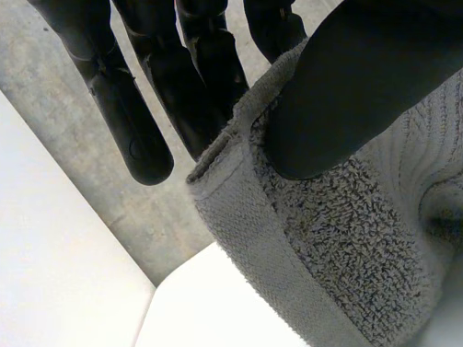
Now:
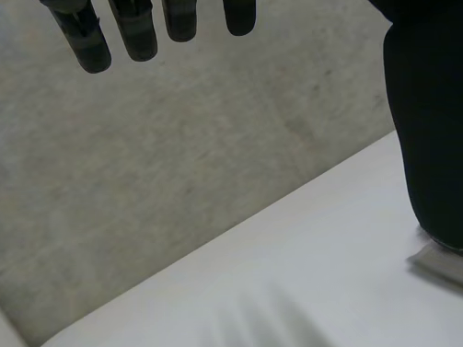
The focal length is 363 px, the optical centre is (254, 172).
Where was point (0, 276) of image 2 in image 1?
[121, 220]
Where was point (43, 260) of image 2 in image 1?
[155, 205]
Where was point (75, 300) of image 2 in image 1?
[185, 240]
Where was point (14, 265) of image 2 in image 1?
[131, 210]
